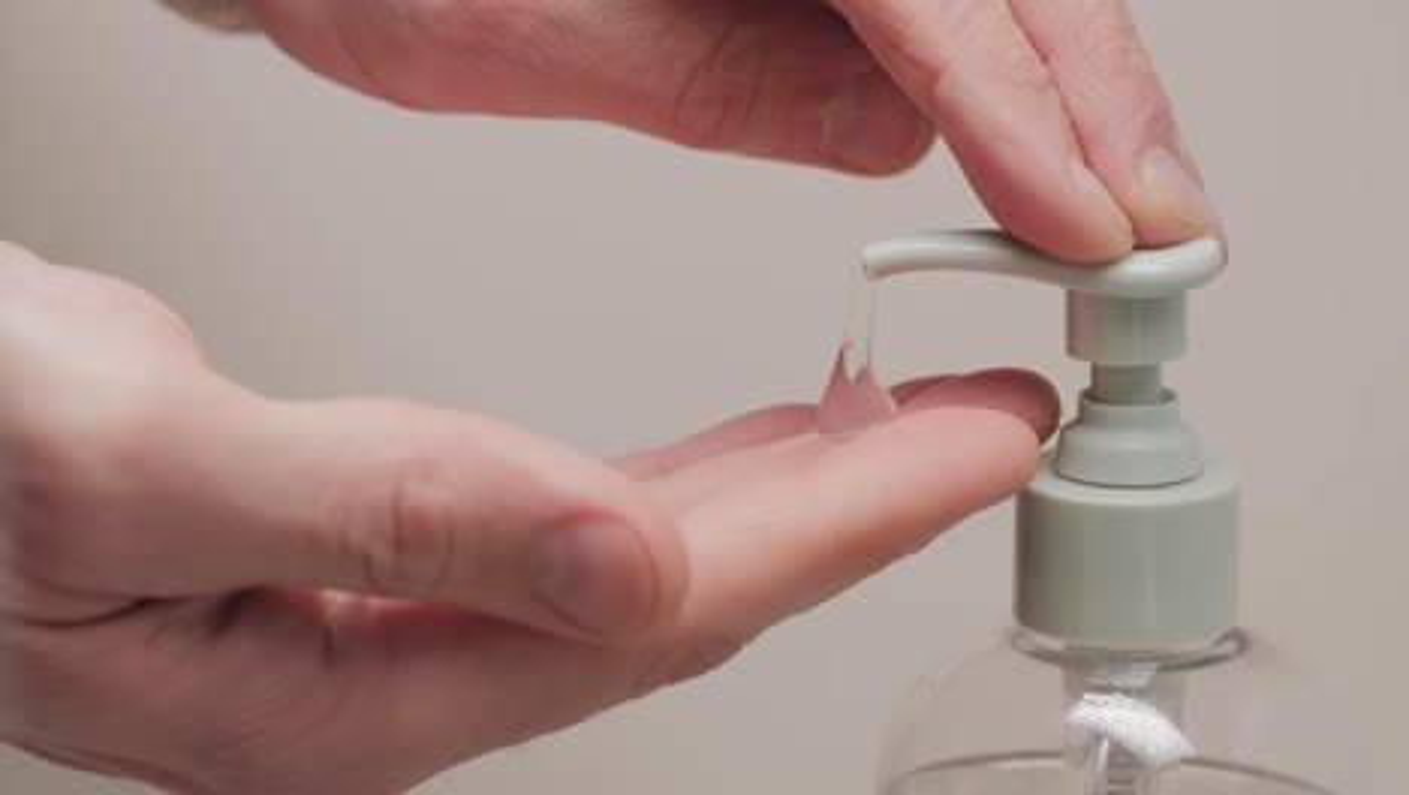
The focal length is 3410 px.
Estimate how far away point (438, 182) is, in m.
0.674
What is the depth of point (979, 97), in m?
0.481
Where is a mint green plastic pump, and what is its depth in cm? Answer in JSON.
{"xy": [1112, 456], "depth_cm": 48.1}
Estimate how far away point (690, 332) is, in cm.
66.7
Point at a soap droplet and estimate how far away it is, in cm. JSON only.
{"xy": [856, 371], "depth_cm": 49.5}
